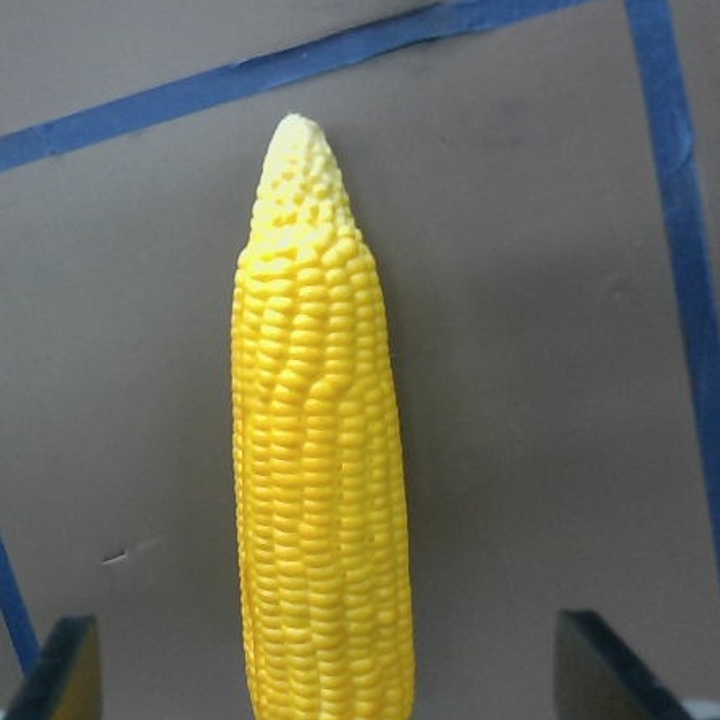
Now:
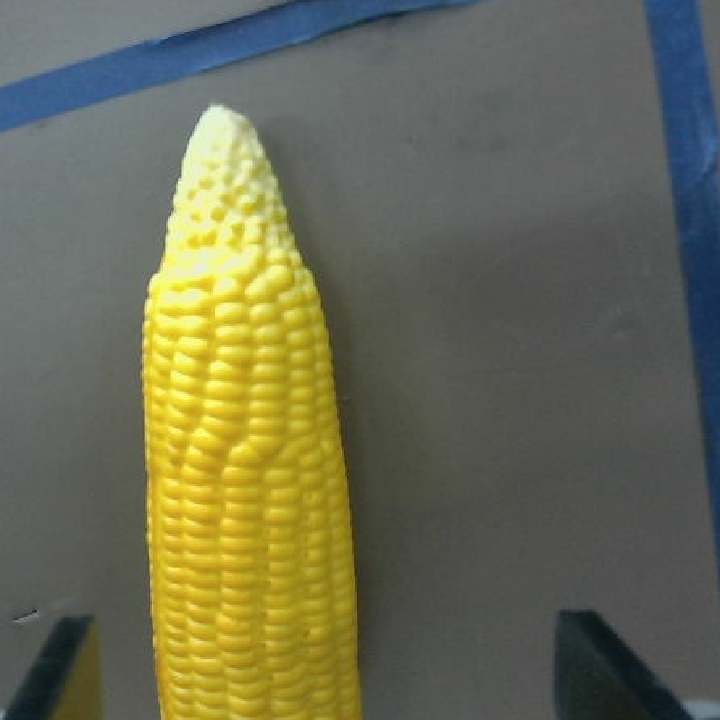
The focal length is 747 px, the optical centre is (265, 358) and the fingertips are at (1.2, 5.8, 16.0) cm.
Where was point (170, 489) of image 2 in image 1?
[259, 423]
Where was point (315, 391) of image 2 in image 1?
[376, 340]
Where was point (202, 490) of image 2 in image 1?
[288, 420]
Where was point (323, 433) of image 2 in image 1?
[382, 375]
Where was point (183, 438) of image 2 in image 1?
[271, 379]
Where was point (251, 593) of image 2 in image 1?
[328, 503]
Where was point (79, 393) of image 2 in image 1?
[166, 358]
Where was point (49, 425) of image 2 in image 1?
[139, 387]
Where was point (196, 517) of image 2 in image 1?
[282, 443]
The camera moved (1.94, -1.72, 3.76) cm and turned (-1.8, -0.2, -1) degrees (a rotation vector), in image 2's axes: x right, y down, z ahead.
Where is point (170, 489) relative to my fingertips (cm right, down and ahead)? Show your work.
In image 1: (259, 423)
Lens distortion: small
Without the rotation = (259, 423) rotated by (1.8, 0.2, 1) degrees = (261, 399)
Disparity in x = 261 - 170 = 91 px
Pixels from centre = 261 - 265 = -4 px
Depth = (focal length · move right - pixels from centre · move ahead) / disparity = (747 · 1.94 - (-4) · 3.76) / 91 = (1449.18 - (-15.04)) / 91 = 1464.22 / 91 = 16.1 cm
Right of the camera = (x - centre x) · depth / focal length = (170 - 265) · 16.1 / 747 = -2.0 cm
Down from the camera = (y - centre y) · depth / focal length = (489 - 358) · 16.1 / 747 = 2.8 cm
Offset = (right, down, depth) - fingertips = (-2.0, 2.8, 16.1) - (1.2, 5.8, 16.0) = (-3.2, -3.0, 0.1) cm
Would closing now pinch that exact spot? no
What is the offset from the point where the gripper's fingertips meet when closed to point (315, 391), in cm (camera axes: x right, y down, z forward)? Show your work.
In image 1: (376, 340)
Lens distortion: small
Without the rotation = (376, 340) rotated by (1.8, 0.2, 1) degrees = (379, 318)
Disparity in y = 318 - 391 = -73 px
Pixels from centre = 318 - 358 = -40 px
Depth = (focal length · move down - pixels from centre · move ahead) / disparity = (747 · (-1.72) - (-40) · 3.76) / (-73) = (-1284.84 - (-150.4)) / (-73) = -1134.44 / (-73) = 15.5 cm
Right of the camera = (x - centre x) · depth / focal length = (315 - 265) · 15.5 / 747 = 1.0 cm
Down from the camera = (y - centre y) · depth / focal length = (391 - 358) · 15.5 / 747 = 0.7 cm
Offset = (right, down, depth) - fingertips = (1.0, 0.7, 15.5) - (1.2, 5.8, 16.0) = (-0.2, -5.1, -0.5) cm
Would closing now pinch that exact spot? no
